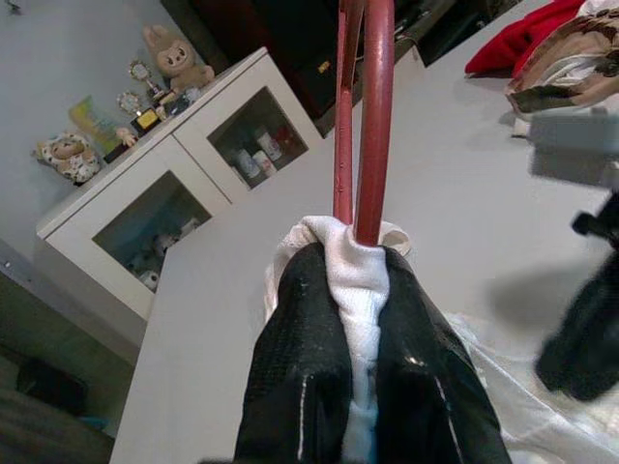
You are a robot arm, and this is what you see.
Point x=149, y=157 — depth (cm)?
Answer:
It's about 91.7 cm away.
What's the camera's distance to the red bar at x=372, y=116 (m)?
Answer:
Roughly 0.062 m from the viewpoint.
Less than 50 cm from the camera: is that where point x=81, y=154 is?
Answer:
No.
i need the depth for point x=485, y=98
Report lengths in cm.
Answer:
57.1 cm.
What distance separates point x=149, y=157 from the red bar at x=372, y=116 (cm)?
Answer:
Just about 95.5 cm.
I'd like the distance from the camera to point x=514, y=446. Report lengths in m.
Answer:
Depth: 0.205 m.
